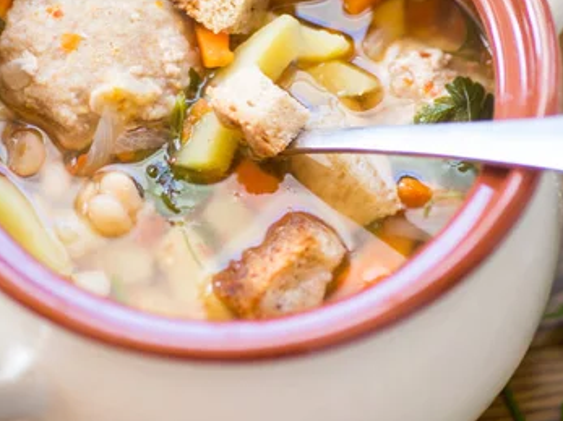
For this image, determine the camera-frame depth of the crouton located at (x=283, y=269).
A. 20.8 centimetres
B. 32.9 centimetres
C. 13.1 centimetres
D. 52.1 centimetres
B. 32.9 centimetres

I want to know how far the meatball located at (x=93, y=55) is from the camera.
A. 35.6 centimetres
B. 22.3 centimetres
A. 35.6 centimetres

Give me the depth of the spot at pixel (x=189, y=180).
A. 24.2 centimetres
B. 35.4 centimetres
B. 35.4 centimetres

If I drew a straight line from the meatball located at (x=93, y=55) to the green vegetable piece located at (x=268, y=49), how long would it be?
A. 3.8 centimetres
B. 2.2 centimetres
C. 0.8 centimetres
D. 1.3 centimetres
A. 3.8 centimetres

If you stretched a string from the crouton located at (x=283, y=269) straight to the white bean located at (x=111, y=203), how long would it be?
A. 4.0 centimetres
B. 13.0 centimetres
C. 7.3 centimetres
A. 4.0 centimetres

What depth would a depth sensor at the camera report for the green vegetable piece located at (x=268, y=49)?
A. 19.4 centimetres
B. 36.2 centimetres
B. 36.2 centimetres

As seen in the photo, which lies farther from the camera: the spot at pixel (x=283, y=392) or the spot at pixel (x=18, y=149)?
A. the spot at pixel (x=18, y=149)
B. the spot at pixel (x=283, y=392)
A. the spot at pixel (x=18, y=149)

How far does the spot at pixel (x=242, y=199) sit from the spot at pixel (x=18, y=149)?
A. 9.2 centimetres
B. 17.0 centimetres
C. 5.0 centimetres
C. 5.0 centimetres

